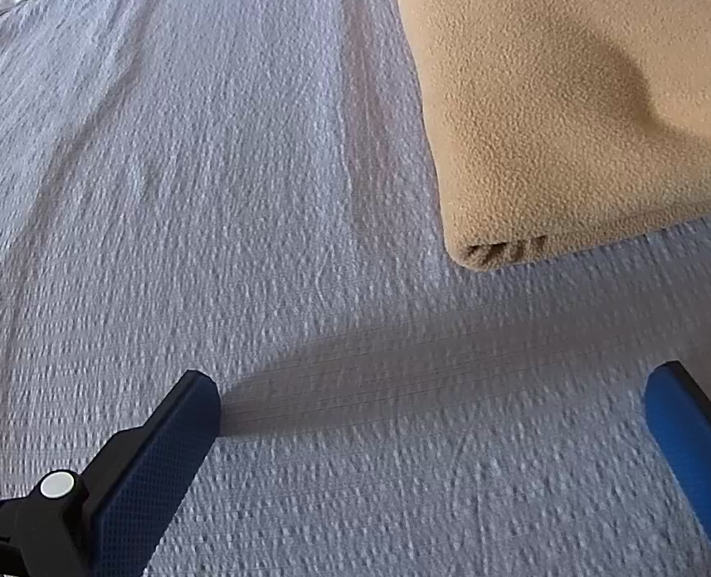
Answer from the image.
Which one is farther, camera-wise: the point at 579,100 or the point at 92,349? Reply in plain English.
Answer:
Probably the point at 92,349.
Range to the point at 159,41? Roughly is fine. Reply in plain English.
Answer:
Maybe 20 cm.
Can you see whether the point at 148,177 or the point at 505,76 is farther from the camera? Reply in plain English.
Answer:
The point at 148,177 is more distant.
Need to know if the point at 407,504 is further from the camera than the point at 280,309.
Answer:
no
